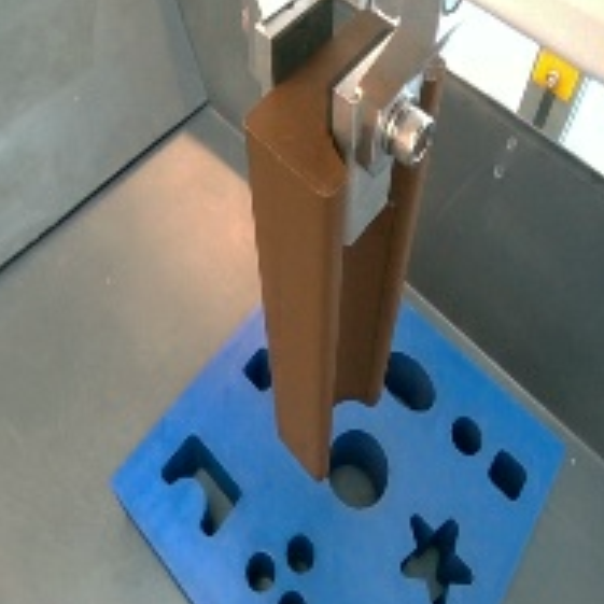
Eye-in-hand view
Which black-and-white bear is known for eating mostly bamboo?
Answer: The giant panda is known for eating mostly bamboo.
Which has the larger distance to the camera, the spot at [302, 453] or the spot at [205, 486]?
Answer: the spot at [205, 486]
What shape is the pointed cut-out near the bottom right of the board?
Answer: A five-pointed star
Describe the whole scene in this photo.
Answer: A metal gripper holds a tall brown piece with a hollow channel along one side, above a blue board. The board has cut-outs of various shapes, including ovals, a star and an angular one with a curved bite. It all sits on a grey surface enclosed by grey walls.
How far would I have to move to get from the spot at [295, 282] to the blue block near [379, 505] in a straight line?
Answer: 23.0 cm
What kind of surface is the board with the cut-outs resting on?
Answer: It is resting on a plain, smooth grey surface with grey walls around it.
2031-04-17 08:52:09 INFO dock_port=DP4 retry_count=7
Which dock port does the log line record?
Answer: DP4
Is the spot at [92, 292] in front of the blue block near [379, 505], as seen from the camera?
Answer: no
